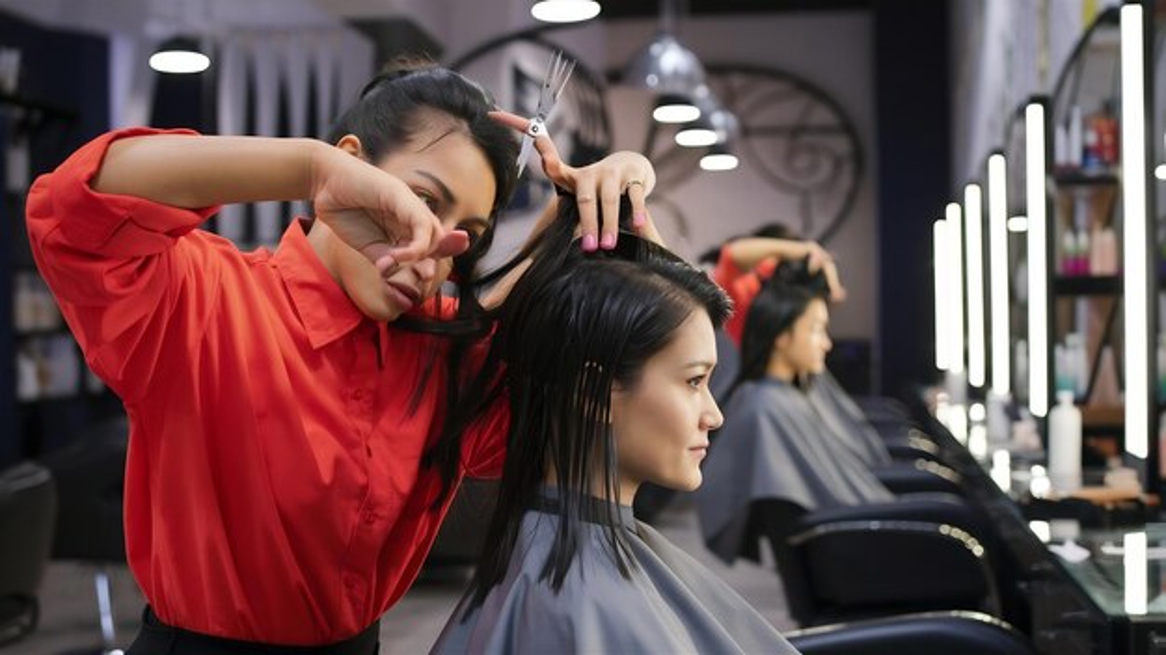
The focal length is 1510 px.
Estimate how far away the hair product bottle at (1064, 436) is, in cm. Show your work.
Endpoints: (1064, 390), (1064, 494)
Actual size ≈ 19.7 cm
Size in the image = 494 - 390 = 104 px
Depth = focal length * actual size / size in the image = 1510 * 19.7 / 104 = 286.0 cm
